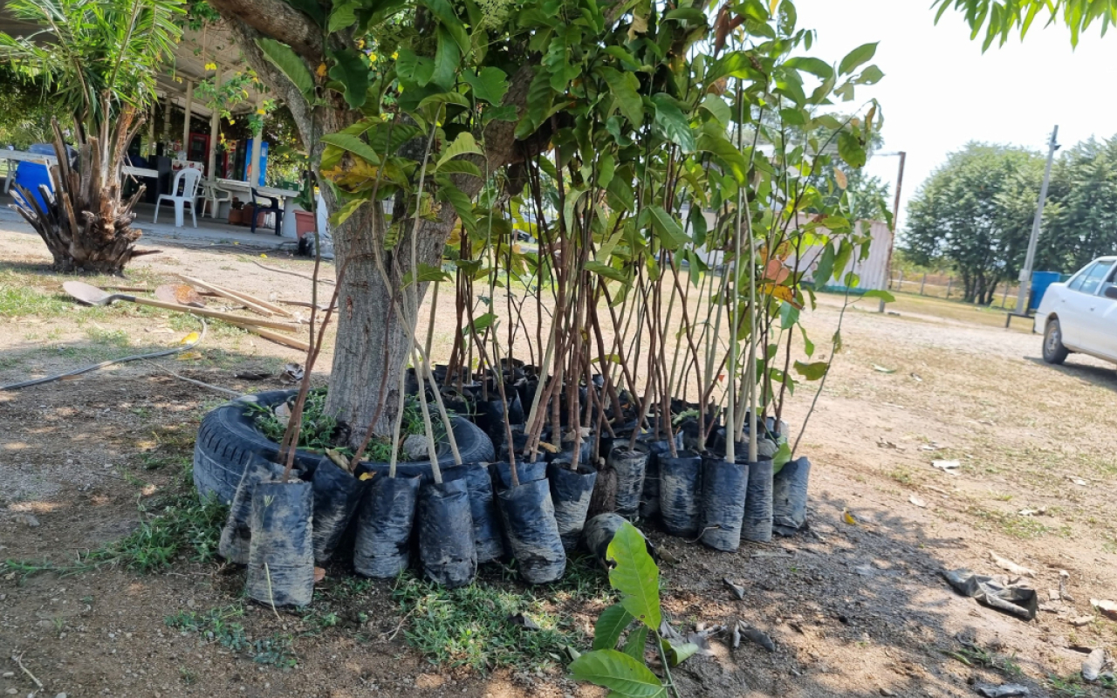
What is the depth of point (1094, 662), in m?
2.32
